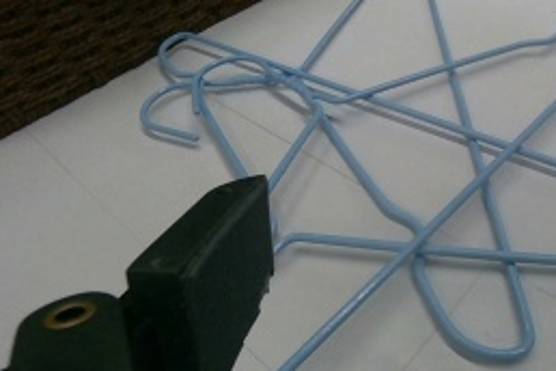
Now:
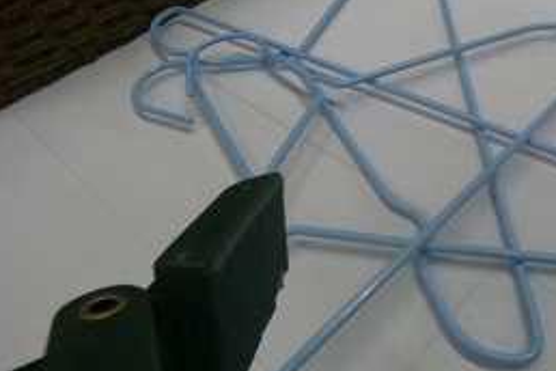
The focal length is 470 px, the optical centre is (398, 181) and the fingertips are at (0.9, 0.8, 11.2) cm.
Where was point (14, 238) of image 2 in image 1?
[26, 250]
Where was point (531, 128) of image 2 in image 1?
[520, 137]
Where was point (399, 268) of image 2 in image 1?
[395, 271]
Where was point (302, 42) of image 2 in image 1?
[303, 62]
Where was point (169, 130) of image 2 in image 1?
[175, 147]
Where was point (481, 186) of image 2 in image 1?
[473, 192]
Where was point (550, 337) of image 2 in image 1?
[541, 334]
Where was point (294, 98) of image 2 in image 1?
[295, 115]
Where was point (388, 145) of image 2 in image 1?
[385, 157]
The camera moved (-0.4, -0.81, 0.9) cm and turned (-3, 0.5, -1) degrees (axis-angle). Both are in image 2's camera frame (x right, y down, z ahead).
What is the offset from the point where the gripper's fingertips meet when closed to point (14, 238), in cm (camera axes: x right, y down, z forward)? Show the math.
In image 1: (26, 250)
Lens distortion: small
Without the rotation = (26, 250) rotated by (3, -0.5, 1) degrees = (21, 219)
Disparity in y = 219 - 238 = -19 px
Pixels from centre = 219 - 181 = 38 px
Depth = (focal length * move down - pixels from centre * move ahead) / disparity = (470 * (-0.81) - 38 * 0.9) / (-19) = (-380.7 - 34.2) / (-19) = -414.9 / (-19) = 21.8 cm
Right of the camera: about -18.1 cm
Down from the camera: about 2.7 cm
Offset = (right, down, depth) - fingertips = (-18.1, 2.7, 21.8) - (0.9, 0.8, 11.2) = (-19.0, 1.9, 10.6) cm
Between the fingers? no
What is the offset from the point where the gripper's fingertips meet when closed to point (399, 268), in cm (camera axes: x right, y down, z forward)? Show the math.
In image 1: (395, 271)
Lens distortion: small
Without the rotation = (395, 271) rotated by (3, -0.5, 1) degrees = (390, 246)
Disparity in y = 246 - 268 = -22 px
Pixels from centre = 246 - 181 = 65 px
Depth = (focal length * move down - pixels from centre * move ahead) / disparity = (470 * (-0.81) - 65 * 0.9) / (-22) = (-380.7 - 58.5) / (-22) = -439.2 / (-22) = 20.0 cm
Right of the camera = (x - centre x) * depth / focal length = (399 - 398) * 20.0 / 470 = 0.0 cm
Down from the camera = (y - centre y) * depth / focal length = (268 - 181) * 20.0 / 470 = 3.7 cm
Offset = (right, down, depth) - fingertips = (0.0, 3.7, 20.0) - (0.9, 0.8, 11.2) = (-0.9, 2.9, 8.8) cm
Between the fingers? no
